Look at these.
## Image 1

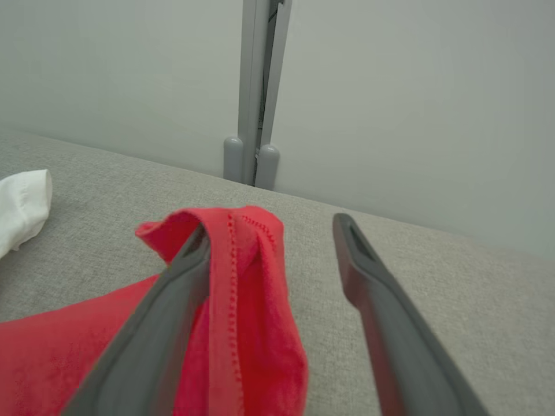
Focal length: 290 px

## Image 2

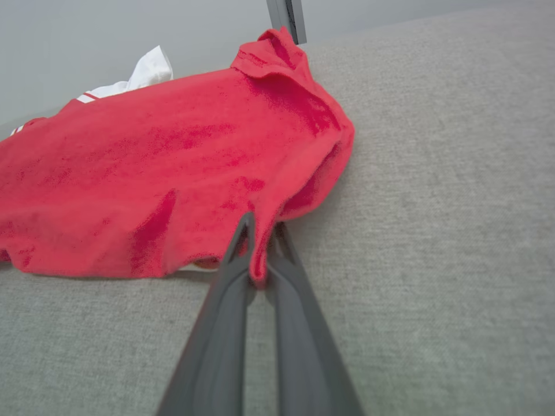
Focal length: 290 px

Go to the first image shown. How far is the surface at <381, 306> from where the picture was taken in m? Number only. 0.071
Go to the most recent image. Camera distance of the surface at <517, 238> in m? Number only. 0.111
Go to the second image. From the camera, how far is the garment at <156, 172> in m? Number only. 0.180
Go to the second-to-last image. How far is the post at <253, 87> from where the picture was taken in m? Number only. 0.450
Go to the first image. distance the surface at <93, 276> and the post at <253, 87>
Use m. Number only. 0.369
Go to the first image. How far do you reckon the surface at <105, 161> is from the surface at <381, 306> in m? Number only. 0.296
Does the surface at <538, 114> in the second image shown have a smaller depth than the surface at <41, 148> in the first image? Yes
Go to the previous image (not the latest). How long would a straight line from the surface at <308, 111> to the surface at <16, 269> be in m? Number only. 0.404
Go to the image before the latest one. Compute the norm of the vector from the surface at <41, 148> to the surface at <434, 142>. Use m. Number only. 0.520
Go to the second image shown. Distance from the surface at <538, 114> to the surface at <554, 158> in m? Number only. 0.035
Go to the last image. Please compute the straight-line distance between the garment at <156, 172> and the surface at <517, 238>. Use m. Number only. 0.189
